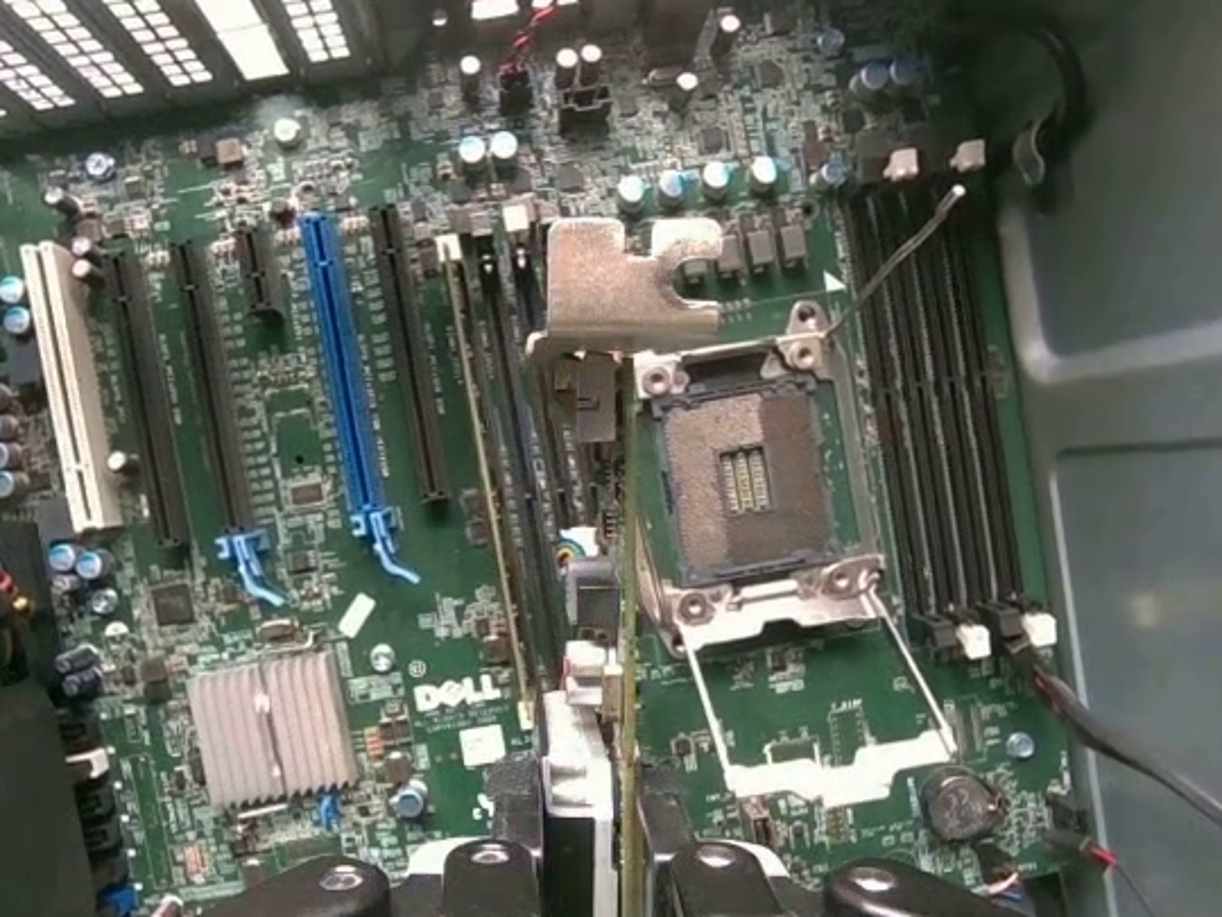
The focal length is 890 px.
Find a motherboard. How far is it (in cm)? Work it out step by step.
Pixel: (351, 458)
Edge pixels: (50, 557), (1018, 407)
Size in the image = sqrt((1018 - 50)^2 + (557 - 407)^2) = 980 px
Physical size ≈ 30.3 cm
Depth = focal length * physical size / size in the image = 890 * 30.3 / 980 = 27.5 cm
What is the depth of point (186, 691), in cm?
26.7
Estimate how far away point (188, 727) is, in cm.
27.9
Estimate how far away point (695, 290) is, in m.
0.276
